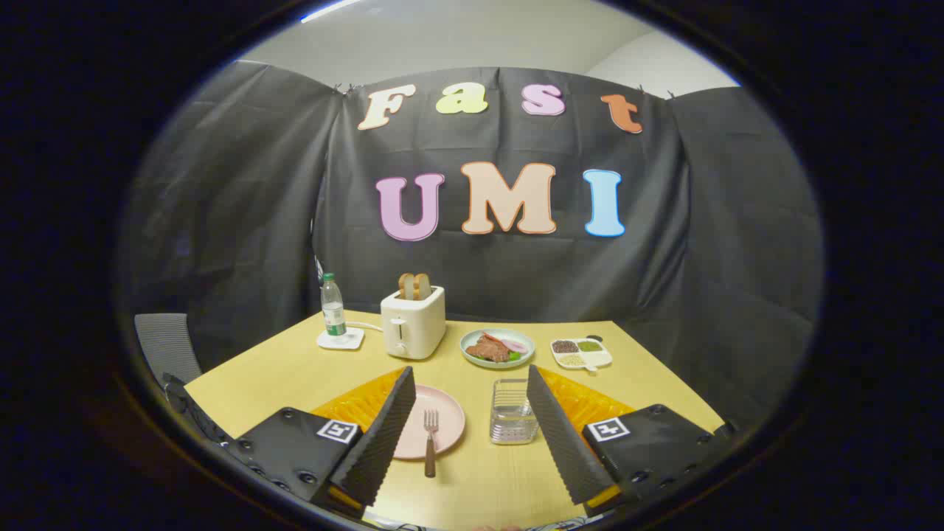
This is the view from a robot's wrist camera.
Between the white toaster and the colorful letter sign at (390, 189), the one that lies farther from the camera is the colorful letter sign.
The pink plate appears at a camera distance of 29 cm.
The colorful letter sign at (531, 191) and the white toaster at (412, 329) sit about 68 cm from each other.
